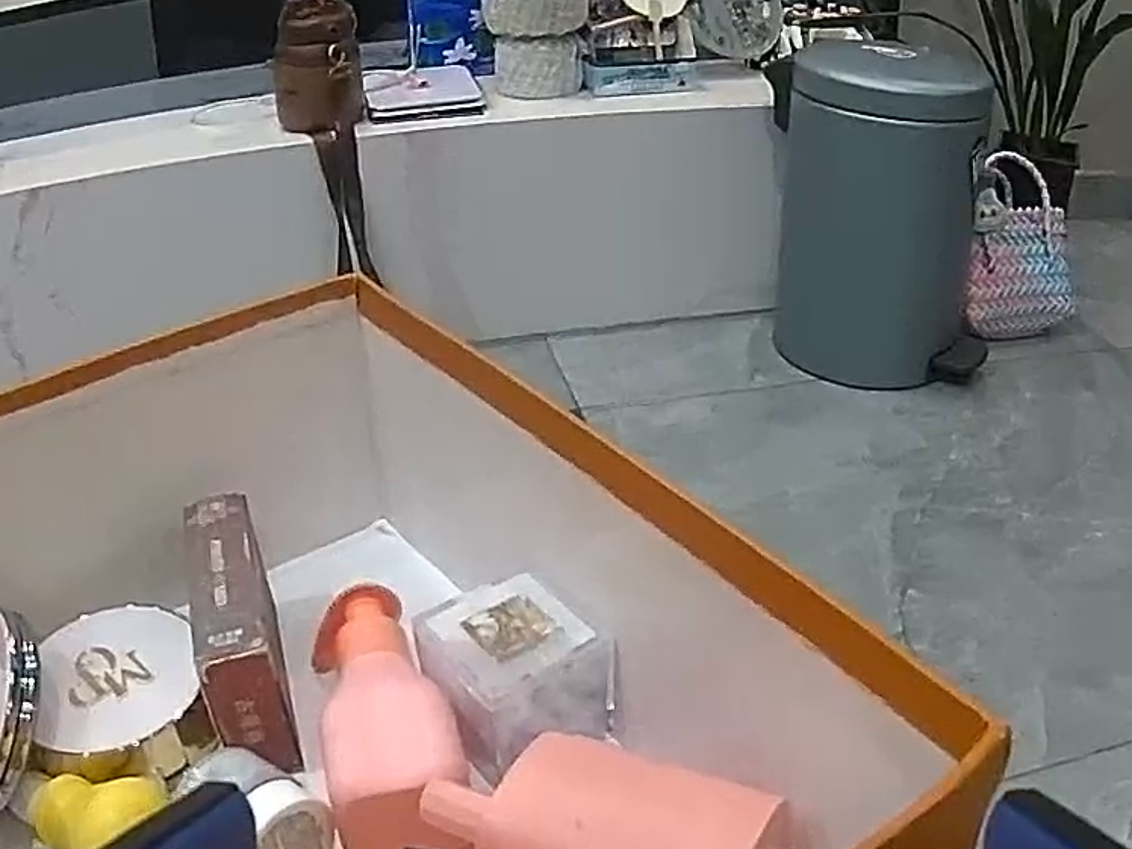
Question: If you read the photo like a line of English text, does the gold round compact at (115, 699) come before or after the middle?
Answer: before

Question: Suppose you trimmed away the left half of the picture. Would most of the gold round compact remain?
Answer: no

